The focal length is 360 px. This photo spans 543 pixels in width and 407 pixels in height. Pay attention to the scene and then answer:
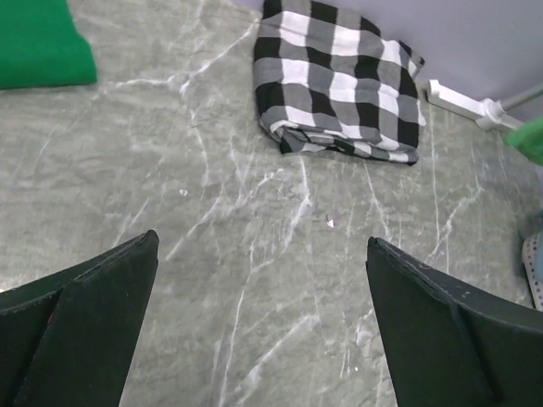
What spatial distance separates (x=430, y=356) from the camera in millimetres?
88

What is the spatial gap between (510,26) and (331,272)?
0.475m

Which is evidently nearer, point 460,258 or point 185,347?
point 185,347

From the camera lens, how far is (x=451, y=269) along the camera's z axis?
0.516 metres

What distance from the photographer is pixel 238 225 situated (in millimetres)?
366

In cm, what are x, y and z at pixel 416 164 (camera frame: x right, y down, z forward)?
(22.3, -6.0, 55.4)

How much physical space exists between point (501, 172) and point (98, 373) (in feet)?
2.546

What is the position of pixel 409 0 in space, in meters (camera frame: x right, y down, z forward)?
(0.188, -0.278, 0.487)

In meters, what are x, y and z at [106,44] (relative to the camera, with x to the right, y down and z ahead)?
(-0.163, -0.156, 0.355)

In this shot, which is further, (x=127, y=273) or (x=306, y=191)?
(x=306, y=191)

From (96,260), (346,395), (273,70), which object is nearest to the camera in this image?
(96,260)

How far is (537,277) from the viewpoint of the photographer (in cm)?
58.2

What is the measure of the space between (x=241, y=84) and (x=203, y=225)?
0.595ft

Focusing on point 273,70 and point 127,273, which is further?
point 273,70

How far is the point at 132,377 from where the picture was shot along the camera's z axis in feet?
0.913

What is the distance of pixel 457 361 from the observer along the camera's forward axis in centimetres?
7.5

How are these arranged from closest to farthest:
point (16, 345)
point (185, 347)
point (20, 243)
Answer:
point (16, 345), point (20, 243), point (185, 347)

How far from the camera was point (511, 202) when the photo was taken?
672 millimetres

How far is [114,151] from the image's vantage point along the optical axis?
0.326 m

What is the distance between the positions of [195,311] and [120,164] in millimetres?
147

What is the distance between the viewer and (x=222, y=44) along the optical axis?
1.417ft

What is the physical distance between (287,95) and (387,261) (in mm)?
318

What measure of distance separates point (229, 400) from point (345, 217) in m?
0.238
